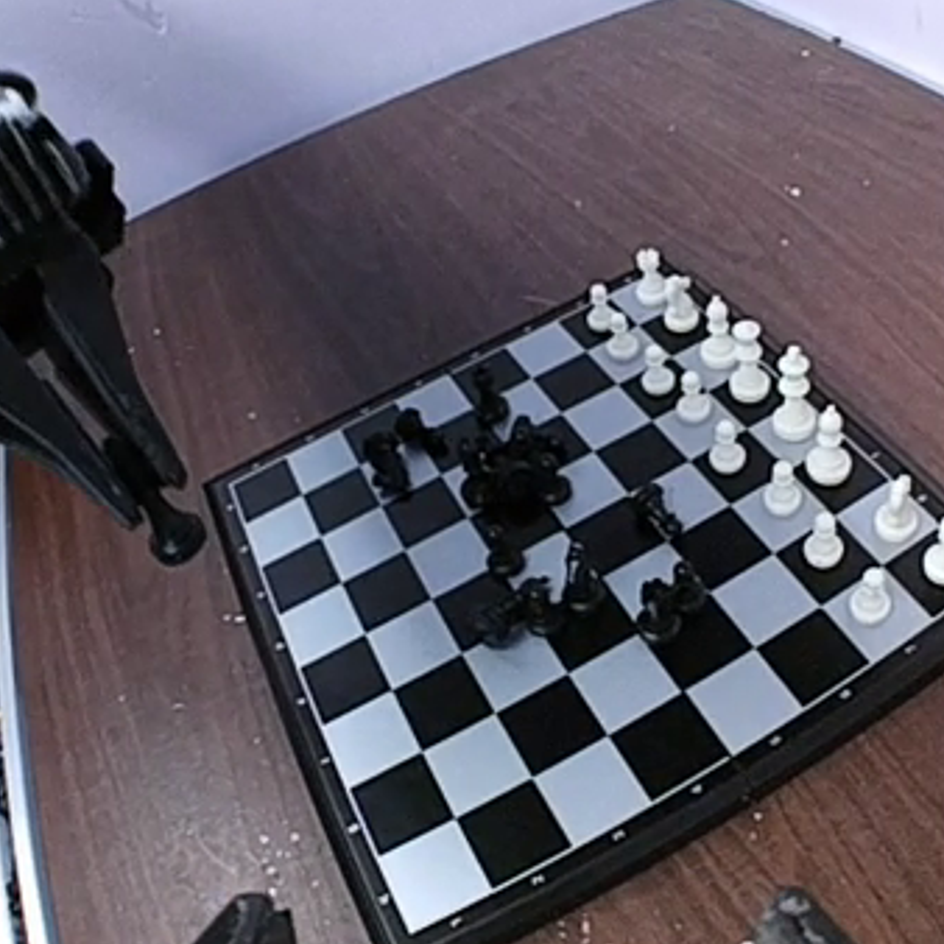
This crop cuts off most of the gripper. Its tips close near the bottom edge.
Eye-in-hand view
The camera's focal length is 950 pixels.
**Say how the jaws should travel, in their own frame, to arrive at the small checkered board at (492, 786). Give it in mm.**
left by 6 millimeters, down by 163 millimeters and forward by 187 millimeters

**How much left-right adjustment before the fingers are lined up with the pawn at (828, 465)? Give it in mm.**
right by 135 millimeters

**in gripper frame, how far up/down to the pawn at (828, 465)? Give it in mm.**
down by 81 millimeters

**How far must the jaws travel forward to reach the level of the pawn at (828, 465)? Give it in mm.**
287 millimeters

